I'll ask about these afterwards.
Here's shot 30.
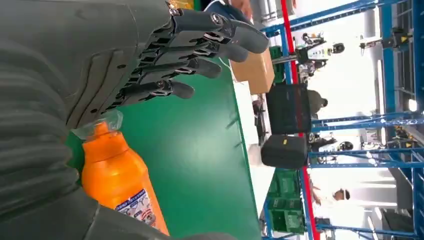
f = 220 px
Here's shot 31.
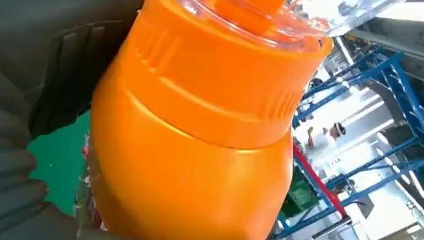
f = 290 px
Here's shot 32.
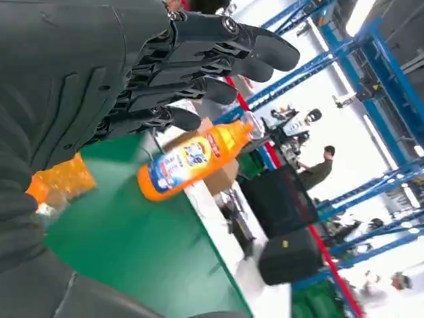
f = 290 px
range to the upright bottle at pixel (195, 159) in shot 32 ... 59.6 cm
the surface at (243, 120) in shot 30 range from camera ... 86.1 cm
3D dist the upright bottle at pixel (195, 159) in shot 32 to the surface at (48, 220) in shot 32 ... 28.4 cm
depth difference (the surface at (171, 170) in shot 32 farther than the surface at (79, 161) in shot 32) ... 11.1 cm
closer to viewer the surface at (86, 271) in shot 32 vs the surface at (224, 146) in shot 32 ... the surface at (86, 271) in shot 32
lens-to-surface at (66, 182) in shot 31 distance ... 45.4 cm
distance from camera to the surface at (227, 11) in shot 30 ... 68.2 cm
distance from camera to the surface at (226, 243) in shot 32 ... 80.9 cm
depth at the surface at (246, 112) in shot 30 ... 86.1 cm
